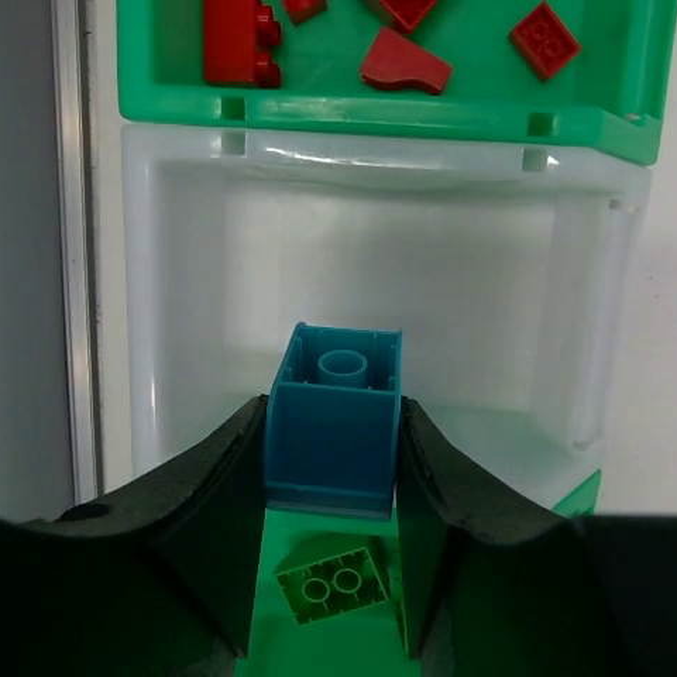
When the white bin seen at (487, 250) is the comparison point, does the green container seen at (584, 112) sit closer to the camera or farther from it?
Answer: closer
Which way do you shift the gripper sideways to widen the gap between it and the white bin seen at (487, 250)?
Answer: left
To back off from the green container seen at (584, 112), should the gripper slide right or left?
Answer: left
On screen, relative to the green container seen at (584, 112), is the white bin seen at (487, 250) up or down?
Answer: down
